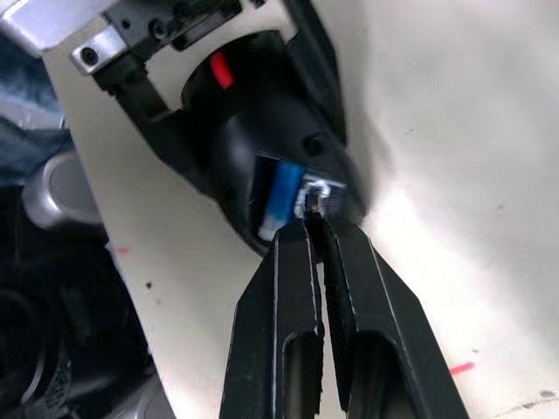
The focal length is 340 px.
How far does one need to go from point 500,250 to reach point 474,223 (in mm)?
15

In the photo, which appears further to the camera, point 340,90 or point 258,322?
point 340,90

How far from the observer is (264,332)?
60 millimetres

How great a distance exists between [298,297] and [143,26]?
0.105 meters

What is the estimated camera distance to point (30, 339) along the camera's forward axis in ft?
0.879

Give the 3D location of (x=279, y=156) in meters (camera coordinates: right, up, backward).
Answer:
(0.000, 0.019, -0.137)

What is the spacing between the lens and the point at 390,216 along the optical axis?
15.8cm

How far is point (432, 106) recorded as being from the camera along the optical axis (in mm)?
156

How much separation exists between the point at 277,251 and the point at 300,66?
8.6 centimetres

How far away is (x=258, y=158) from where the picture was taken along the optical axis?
0.459 ft

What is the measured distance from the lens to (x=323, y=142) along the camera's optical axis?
13.5cm

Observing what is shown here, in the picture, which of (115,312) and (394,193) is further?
(115,312)

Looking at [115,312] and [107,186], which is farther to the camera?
[115,312]

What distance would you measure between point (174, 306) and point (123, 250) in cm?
4.4

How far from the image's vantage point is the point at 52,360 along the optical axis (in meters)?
0.272

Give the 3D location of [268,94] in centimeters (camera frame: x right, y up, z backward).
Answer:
(-0.5, 4.4, -14.1)

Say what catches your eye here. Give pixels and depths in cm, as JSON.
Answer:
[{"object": "battery", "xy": [281, 196], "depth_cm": 13.9}, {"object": "receiver", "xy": [320, 182], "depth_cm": 13.4}]

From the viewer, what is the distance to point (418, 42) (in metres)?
0.158
